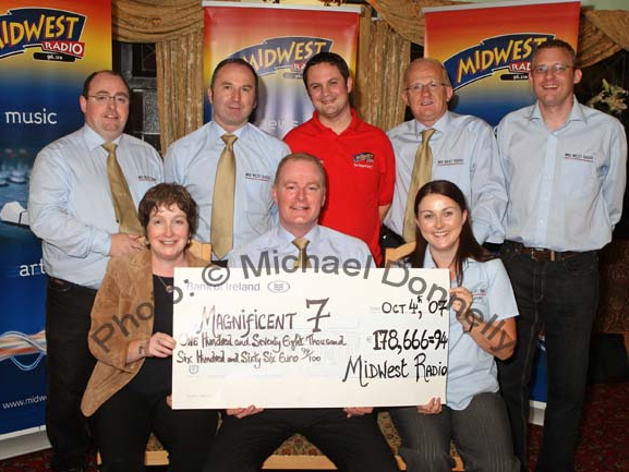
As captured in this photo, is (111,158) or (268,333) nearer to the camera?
(268,333)

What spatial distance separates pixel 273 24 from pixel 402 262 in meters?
2.36

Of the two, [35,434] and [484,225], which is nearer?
[484,225]

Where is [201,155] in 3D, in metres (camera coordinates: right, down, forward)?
(-0.58, -0.41, 3.38)

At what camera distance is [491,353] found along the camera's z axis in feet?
8.69

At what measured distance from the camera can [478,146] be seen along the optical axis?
3422mm

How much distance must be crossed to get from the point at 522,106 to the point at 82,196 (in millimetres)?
2882

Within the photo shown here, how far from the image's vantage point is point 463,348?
8.61 feet

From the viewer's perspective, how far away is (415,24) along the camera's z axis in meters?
5.36

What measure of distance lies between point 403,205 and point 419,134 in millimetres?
393

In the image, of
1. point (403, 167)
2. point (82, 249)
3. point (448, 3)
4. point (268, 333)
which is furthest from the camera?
point (448, 3)

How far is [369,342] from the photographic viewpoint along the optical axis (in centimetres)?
251

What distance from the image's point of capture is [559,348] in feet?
10.6

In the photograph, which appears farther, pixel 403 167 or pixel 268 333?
pixel 403 167

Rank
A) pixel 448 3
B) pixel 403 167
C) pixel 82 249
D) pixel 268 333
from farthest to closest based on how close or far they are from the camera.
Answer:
pixel 448 3, pixel 403 167, pixel 82 249, pixel 268 333

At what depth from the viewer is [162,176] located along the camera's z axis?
11.3 ft

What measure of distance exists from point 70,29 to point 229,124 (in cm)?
116

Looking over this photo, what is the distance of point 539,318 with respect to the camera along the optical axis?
3.26m

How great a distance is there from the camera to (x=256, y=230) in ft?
11.1

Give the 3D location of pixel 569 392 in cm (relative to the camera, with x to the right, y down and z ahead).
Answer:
(124, 77, 323)

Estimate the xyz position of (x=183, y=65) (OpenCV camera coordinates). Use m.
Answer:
(-1.03, -1.34, 5.21)

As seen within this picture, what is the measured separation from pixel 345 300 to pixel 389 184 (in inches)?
53.3

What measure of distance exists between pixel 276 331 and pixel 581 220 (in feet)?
5.42
